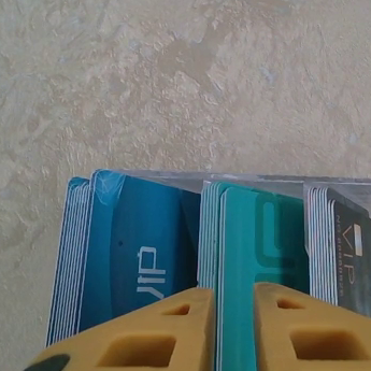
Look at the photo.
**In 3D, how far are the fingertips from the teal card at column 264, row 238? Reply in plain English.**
The teal card at column 264, row 238 is located 4.7cm from the end effector's fingertips.

